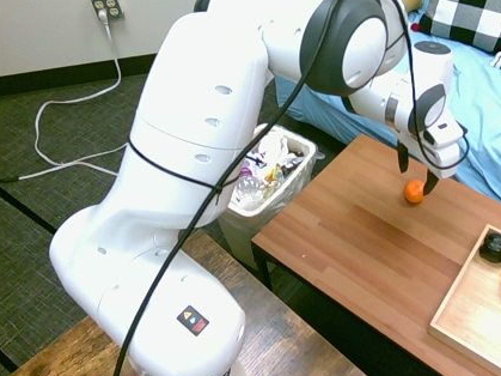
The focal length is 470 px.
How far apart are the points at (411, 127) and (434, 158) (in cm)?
15.1
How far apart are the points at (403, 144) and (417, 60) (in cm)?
26.3
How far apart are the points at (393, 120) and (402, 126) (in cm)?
1.8
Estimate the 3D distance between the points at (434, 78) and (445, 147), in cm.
15.2
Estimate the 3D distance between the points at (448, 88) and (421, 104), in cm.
11.2
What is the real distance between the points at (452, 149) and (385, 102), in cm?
18.7
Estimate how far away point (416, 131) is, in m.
0.845
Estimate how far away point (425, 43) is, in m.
0.869
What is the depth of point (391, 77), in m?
0.846
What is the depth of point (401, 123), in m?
0.837
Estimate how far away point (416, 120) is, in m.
0.820
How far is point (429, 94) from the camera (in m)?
0.817
